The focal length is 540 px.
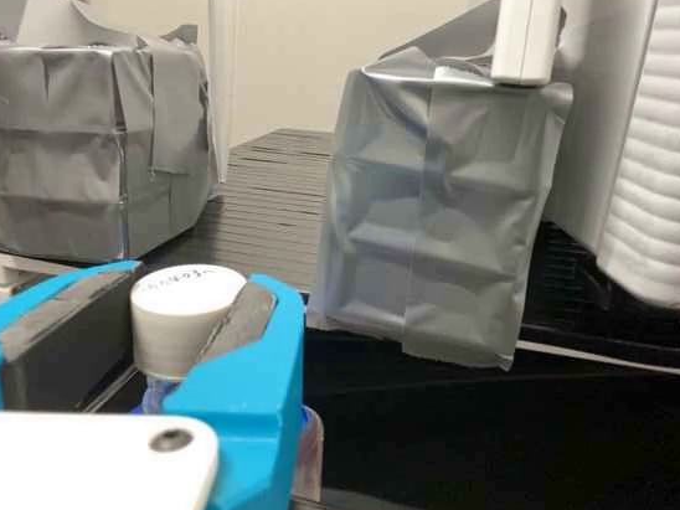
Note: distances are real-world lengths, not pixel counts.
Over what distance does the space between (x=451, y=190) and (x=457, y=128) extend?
0.025 metres

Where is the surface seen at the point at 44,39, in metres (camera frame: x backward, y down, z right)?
(-0.304, -0.120, -0.164)

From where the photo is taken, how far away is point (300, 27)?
84.0 centimetres

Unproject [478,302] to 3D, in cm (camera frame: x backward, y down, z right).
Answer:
(-23.1, 2.0, 5.9)

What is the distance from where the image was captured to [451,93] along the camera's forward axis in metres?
0.201

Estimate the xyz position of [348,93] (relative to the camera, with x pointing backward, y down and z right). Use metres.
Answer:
(-0.213, -0.064, 0.003)

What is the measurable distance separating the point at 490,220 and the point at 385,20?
67.8 cm

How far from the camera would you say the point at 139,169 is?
295 mm

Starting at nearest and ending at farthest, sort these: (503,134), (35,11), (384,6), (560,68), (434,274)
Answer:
(503,134), (434,274), (560,68), (35,11), (384,6)

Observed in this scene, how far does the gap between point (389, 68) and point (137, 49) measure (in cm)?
15.6

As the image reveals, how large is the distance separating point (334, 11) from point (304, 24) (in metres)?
0.051

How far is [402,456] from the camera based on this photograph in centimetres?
33.8

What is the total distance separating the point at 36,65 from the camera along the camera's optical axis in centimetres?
27.3

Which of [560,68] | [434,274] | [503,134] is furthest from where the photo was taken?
[560,68]

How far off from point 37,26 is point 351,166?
20.9 centimetres

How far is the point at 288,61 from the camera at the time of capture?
2.831 ft

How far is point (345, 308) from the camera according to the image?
24.9 cm

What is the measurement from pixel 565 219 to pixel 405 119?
0.105 m

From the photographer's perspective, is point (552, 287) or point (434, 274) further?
point (552, 287)

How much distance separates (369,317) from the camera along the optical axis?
0.248 meters

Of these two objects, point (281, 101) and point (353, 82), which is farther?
point (281, 101)

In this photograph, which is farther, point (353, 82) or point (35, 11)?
point (35, 11)

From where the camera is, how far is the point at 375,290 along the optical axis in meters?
0.242
